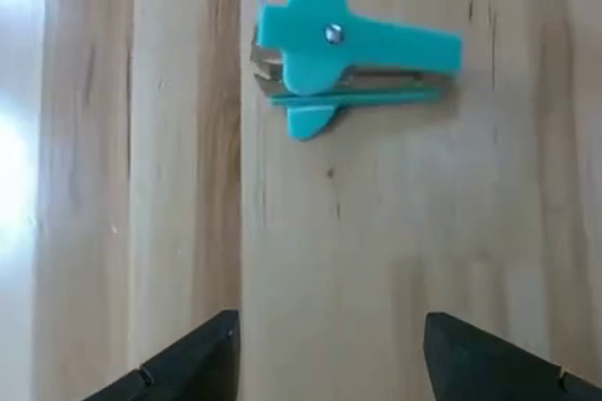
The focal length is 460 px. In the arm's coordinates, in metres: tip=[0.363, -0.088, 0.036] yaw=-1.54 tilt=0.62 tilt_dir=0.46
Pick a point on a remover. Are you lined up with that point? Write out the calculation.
Remover: pixel (352, 64)
Where the gripper would land if lowered straight down: (354, 344)
Gap right in the image: about 0.007 m
Gap up in the image: about 0.070 m
Image right, in the arm's axes = (cos(yaw), sin(yaw)) = (cos(-1.54), sin(-1.54)) = (0.031, -1.000)
Image up, in the arm's axes = (-sin(yaw), cos(yaw)) = (1.000, 0.031)
Move = gap right * image right + gap up * image up = 0.007 * (0.031, -1.000) + 0.070 * (1.000, 0.031) = (0.070, -0.005) m
Target = tip + move = (0.363, -0.088) + (0.070, -0.005) = (0.433, -0.093) m
Distance to move = sqrt(0.070^2 + (-0.005)^2) = 0.070 m
Lined up (within 0.02 m)? 0.070 >= 0.02, so no
